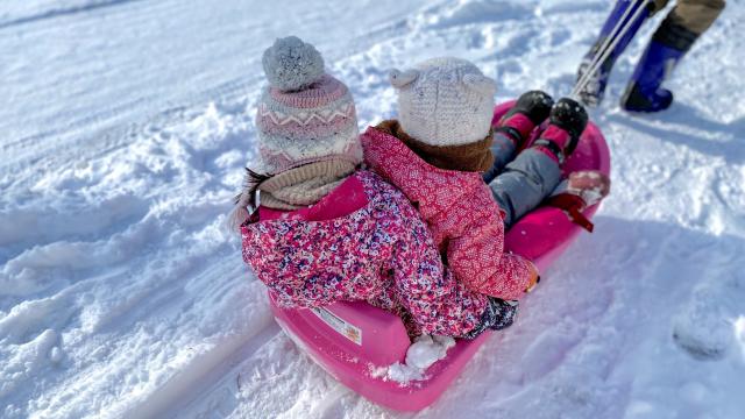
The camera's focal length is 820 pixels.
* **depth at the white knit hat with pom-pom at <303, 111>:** 158 centimetres
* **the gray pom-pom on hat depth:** 156 centimetres
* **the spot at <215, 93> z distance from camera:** 325 centimetres
